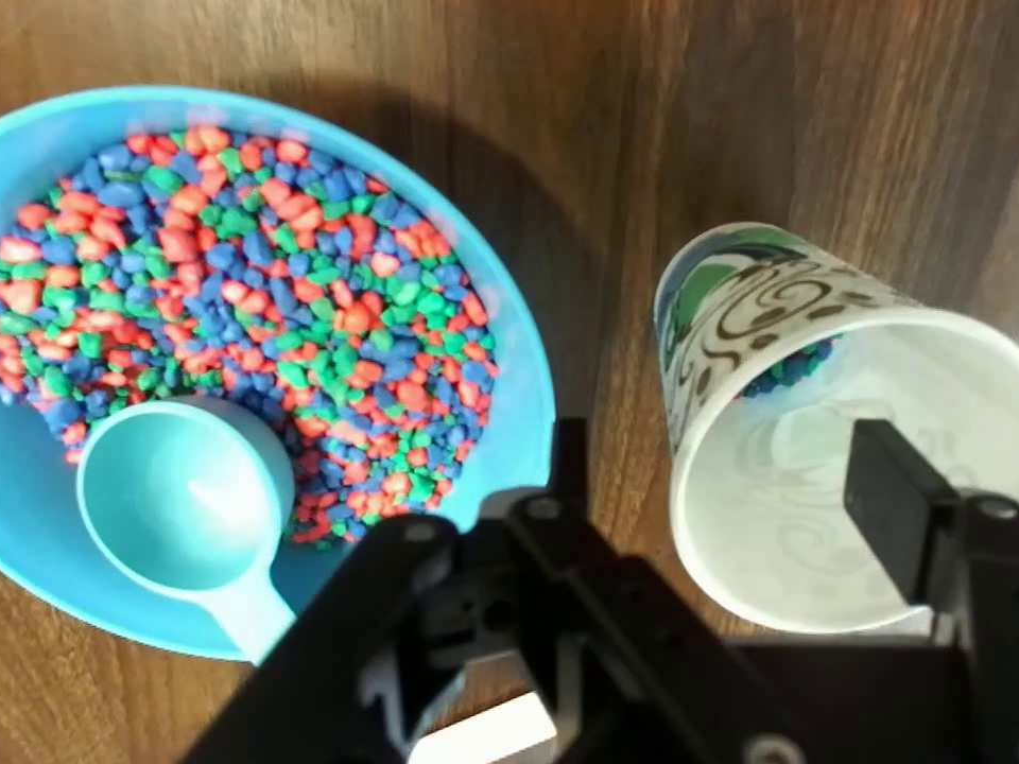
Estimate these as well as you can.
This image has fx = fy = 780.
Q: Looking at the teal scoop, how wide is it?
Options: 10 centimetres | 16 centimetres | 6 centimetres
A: 6 centimetres
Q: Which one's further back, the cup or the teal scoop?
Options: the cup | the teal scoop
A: the teal scoop
